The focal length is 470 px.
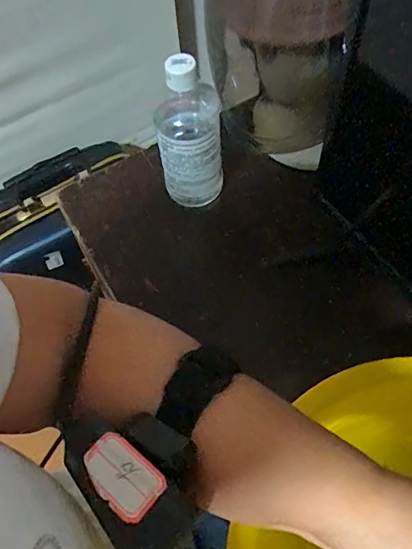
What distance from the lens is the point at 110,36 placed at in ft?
2.961

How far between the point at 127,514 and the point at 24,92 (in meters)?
0.825

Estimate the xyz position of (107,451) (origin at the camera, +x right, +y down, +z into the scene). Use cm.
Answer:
(-4.3, 7.8, 21.1)

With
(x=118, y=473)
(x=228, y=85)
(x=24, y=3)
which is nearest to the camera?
(x=118, y=473)

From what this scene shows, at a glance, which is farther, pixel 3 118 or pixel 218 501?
pixel 3 118

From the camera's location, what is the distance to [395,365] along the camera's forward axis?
35.7cm

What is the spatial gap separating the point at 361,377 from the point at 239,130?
0.329 meters

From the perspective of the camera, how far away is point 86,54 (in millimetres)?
883

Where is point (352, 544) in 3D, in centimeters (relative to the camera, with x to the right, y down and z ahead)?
(6.2, 11.3, 20.1)

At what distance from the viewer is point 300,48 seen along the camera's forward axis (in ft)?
1.394

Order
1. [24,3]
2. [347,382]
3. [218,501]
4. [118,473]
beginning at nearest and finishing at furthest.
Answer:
[118,473], [218,501], [347,382], [24,3]

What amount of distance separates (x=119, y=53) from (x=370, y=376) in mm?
829

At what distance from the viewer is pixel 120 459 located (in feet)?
0.687

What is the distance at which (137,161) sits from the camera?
58.8cm

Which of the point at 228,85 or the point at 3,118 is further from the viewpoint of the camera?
the point at 3,118

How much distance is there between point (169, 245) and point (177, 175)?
9.6 cm

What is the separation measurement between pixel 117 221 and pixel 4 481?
0.432m

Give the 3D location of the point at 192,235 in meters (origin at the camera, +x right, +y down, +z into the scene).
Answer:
(-0.017, -0.047, 0.574)

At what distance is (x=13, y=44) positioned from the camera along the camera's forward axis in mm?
778

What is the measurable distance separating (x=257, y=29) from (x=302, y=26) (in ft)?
0.140

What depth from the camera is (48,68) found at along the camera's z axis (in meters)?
0.839

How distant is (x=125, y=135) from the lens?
3.513 ft

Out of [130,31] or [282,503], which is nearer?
[282,503]
